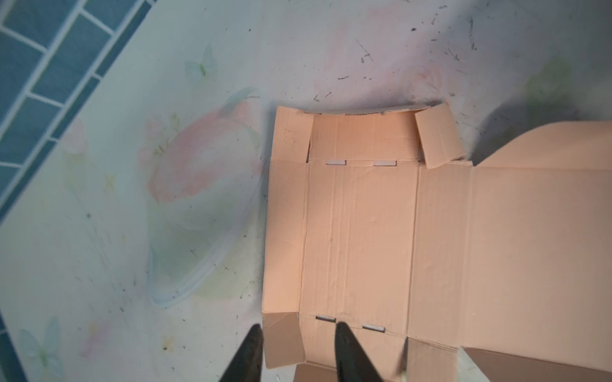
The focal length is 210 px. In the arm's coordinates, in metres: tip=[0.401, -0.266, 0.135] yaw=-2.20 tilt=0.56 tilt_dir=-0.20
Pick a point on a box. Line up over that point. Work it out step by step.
Box: pixel (457, 256)
Going straight down, the gripper lands at: (327, 267)
Offset right in the image ~ 0.113 m
Offset up in the image ~ 0.014 m
Image right, in the arm's axes = (cos(yaw), sin(yaw)) = (cos(-2.20), sin(-2.20)) = (-0.589, -0.808)
Image up, in the arm's axes = (-sin(yaw), cos(yaw)) = (0.808, -0.589)
Move = offset right * image right + offset up * image up = 0.113 * (-0.589, -0.808) + 0.014 * (0.808, -0.589) = (-0.055, -0.100) m
Goal = tip + move = (0.401, -0.266) + (-0.055, -0.100) = (0.346, -0.366) m
Length of the move = sqrt((-0.055)**2 + (-0.100)**2) = 0.114 m
Lined up before moving (within 0.02 m)? 0.114 >= 0.02, so no
